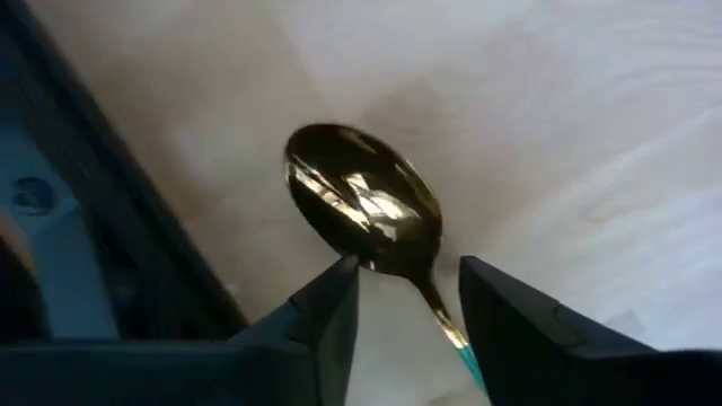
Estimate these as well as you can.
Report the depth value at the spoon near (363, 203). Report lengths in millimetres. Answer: 100 millimetres
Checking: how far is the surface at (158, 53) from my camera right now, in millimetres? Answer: 101 millimetres
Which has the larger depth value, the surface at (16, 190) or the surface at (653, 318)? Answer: The surface at (653, 318)
